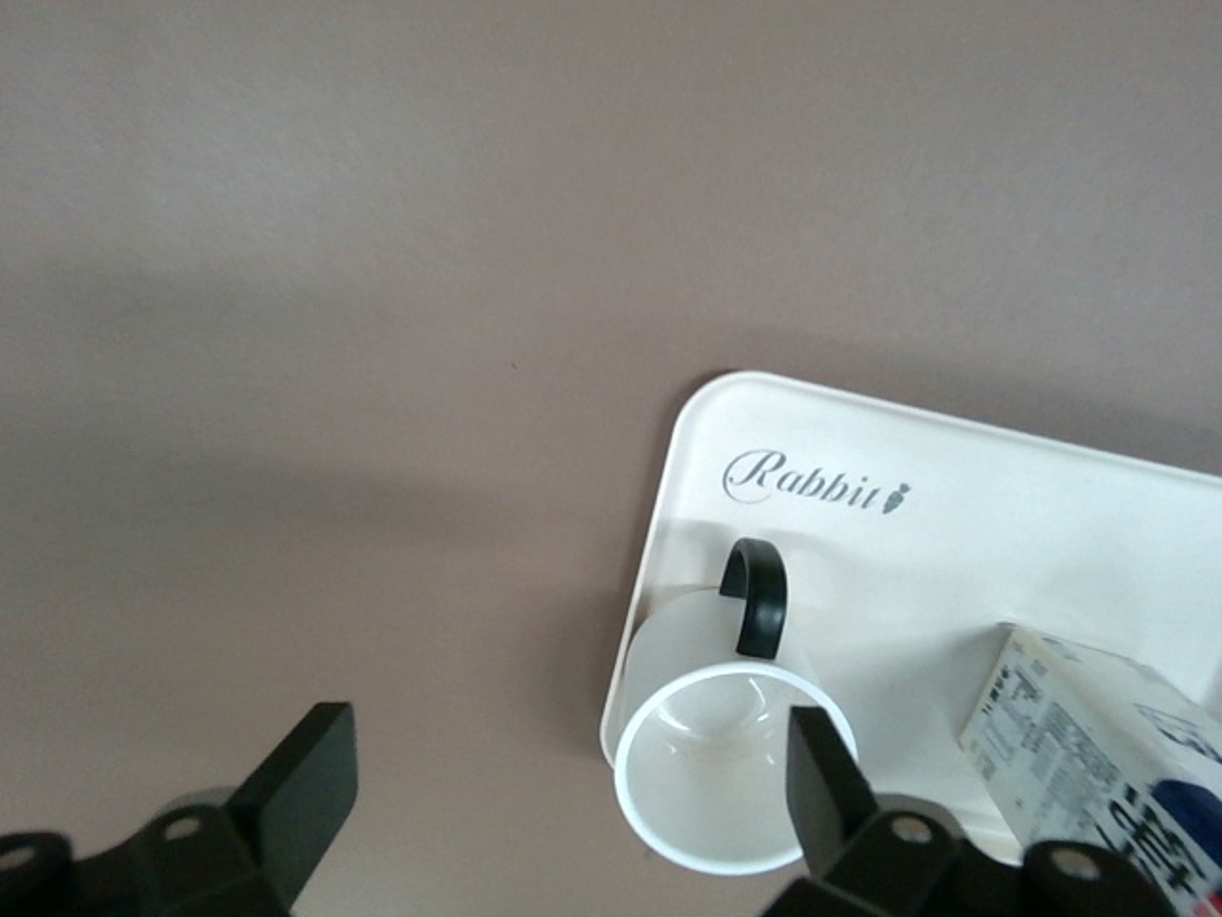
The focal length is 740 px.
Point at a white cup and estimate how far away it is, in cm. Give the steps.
Location: (697, 660)
Endpoints: (668, 603), (776, 866)
Apparent size = √((776 - 668)² + (866 - 603)²) = 284 px
Real size ≈ 11.9 cm
Distance = focal length · real size / apparent size = 740 · 11.9 / 284 = 31.0 cm
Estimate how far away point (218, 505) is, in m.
0.36
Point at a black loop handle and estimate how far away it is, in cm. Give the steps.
Location: (753, 577)
Endpoints: (753, 539), (753, 656)
Apparent size = 656 - 539 = 117 px
Real size ≈ 4.8 cm
Distance = focal length · real size / apparent size = 740 · 4.8 / 117 = 30.4 cm
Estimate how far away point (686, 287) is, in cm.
33.1
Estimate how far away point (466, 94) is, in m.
0.31
